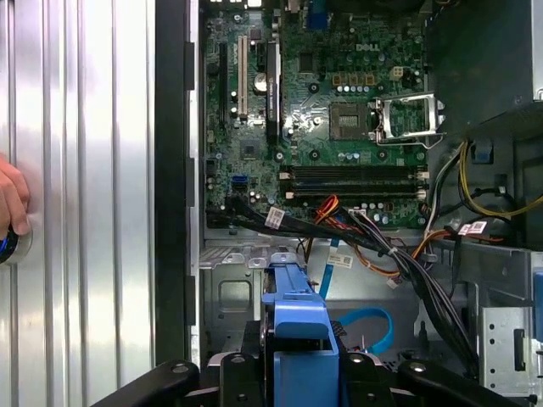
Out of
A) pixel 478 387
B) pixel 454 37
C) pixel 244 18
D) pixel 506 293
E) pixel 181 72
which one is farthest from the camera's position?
pixel 244 18

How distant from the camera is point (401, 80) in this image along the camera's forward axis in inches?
14.80

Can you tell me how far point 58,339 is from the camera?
38.4 centimetres

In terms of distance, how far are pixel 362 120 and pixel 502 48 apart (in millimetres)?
140

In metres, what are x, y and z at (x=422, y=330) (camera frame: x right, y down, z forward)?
(0.151, 0.122, 0.331)

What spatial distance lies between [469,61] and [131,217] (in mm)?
382

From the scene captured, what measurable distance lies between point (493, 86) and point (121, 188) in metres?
0.382

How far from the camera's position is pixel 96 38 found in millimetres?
389

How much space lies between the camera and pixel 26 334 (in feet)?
1.257

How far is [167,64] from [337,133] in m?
0.213

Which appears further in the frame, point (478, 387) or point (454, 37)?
point (454, 37)

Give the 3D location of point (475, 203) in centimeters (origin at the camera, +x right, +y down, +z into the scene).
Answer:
(21.3, -0.3, 34.5)

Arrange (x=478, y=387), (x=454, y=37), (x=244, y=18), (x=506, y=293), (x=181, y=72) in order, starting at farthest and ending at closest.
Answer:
1. (x=244, y=18)
2. (x=454, y=37)
3. (x=506, y=293)
4. (x=181, y=72)
5. (x=478, y=387)

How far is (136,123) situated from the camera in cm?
39.0

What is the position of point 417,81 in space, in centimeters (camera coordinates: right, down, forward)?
(16.4, -13.9, 37.1)

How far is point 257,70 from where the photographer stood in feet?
1.218

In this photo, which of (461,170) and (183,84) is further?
(461,170)

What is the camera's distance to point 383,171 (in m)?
0.368

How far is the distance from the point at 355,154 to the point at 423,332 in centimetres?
19.4

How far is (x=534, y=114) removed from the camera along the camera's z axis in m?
0.267

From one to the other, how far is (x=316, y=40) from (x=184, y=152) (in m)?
0.247

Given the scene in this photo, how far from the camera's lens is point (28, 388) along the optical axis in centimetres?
38.2
